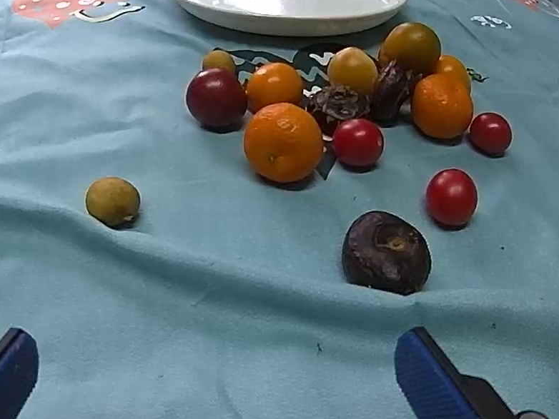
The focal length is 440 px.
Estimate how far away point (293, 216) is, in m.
0.234
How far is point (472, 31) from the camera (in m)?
0.374
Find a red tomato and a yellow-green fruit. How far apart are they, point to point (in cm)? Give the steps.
Red tomato: pixel (451, 192), depth ≈ 21.0 cm
Yellow-green fruit: pixel (114, 201), depth ≈ 22.6 cm
Offset across the image ≈ 17.9 cm
Depth offset = 22.6 - 21.0 = 1.6 cm
Straight-line distance = sqrt(offset across the image^2 + depth offset^2) = sqrt(17.9^2 + 1.6^2) = 18.0 cm
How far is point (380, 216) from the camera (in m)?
0.204
